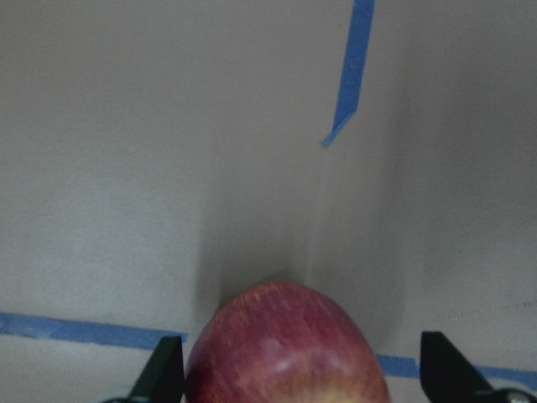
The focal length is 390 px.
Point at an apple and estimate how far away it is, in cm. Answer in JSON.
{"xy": [280, 344], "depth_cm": 13.2}
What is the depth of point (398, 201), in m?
0.183
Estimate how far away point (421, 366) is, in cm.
14.5
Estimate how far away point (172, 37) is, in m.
0.171
